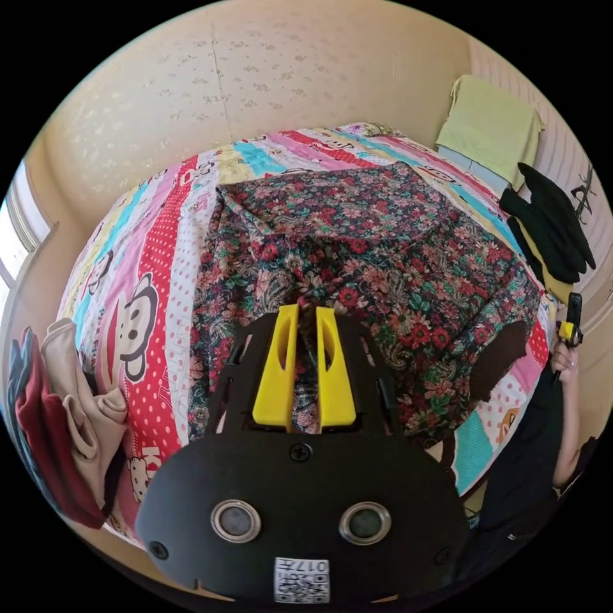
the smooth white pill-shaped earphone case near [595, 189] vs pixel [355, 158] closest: No smooth white pill-shaped earphone case visible
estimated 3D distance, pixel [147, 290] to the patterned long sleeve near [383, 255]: 37.5 centimeters
